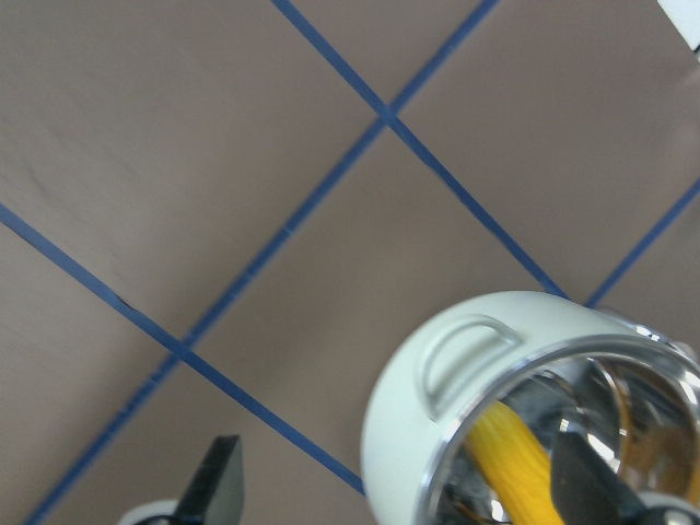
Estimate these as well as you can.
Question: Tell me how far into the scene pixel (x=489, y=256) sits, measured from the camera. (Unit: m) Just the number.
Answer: 0.426

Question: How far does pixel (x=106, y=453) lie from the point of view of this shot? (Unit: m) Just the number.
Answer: 0.378

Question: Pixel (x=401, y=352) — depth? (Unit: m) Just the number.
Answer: 0.372

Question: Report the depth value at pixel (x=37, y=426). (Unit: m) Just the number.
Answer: 0.363

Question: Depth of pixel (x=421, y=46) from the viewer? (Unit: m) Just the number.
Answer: 0.382

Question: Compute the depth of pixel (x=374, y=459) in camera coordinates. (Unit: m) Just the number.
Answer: 0.326

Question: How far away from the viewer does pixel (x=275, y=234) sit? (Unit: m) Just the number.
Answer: 0.380

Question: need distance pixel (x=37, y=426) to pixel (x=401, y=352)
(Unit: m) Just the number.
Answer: 0.268

